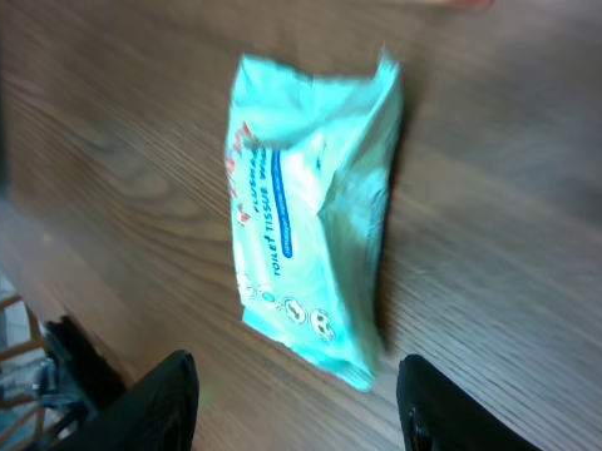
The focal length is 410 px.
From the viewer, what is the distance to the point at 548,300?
0.428 ft

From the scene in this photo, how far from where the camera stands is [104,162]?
28.0cm

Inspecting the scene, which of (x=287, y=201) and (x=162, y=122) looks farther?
(x=162, y=122)

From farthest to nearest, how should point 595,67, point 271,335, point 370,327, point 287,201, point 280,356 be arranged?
point 280,356 > point 271,335 > point 370,327 > point 287,201 > point 595,67

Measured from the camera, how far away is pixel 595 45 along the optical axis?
109 millimetres

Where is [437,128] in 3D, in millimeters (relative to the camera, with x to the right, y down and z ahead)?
(47, -33, 139)

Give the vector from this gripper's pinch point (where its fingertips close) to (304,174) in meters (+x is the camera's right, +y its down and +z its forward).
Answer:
(0.001, -0.051, 0.039)

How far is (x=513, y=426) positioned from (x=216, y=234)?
6.36 inches

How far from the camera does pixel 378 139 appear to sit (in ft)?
0.42

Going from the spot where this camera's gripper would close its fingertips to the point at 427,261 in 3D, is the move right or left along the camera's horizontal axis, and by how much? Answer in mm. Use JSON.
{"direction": "right", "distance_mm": 48}

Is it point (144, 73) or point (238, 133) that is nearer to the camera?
point (238, 133)

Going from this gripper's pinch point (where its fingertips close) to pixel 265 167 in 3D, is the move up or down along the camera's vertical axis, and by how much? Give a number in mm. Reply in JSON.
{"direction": "up", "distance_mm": 55}

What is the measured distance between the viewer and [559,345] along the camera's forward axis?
0.13m

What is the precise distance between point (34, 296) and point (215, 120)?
14.09 inches

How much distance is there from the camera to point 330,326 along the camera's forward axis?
0.517ft

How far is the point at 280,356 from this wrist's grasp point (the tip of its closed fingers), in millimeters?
126

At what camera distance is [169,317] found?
0.902 feet

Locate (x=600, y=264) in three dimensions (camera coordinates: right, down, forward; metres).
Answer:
(0.089, 0.012, 0.120)

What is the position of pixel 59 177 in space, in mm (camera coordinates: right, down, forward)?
(-197, -40, 331)

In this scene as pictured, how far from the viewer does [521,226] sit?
0.428 ft

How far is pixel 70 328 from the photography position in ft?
1.25

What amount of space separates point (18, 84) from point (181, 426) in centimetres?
37.0

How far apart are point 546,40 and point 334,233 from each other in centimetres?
8.6

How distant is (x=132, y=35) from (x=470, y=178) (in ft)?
0.66

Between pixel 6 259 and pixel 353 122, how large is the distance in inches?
19.66

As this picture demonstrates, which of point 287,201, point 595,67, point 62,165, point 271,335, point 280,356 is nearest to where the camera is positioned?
point 595,67

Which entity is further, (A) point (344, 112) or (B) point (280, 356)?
(B) point (280, 356)
